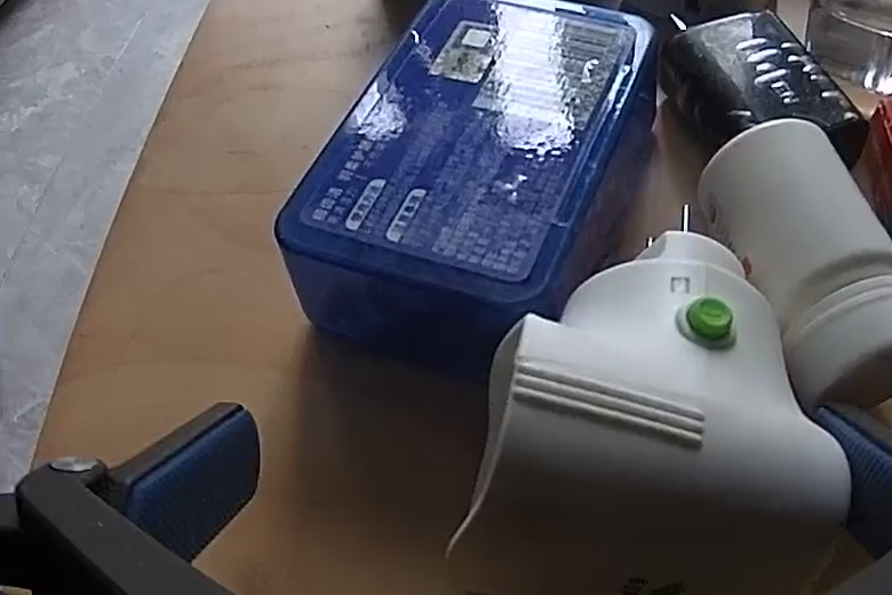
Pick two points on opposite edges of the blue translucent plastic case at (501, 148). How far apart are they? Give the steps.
Physical span ~ 9.3 cm
Edge pixels: (365, 343), (600, 9)
Span in pixels = sqrt((600 - 365)**2 + (343 - 9)**2) = 408 px
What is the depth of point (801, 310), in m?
0.151
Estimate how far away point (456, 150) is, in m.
0.171
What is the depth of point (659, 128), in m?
0.214
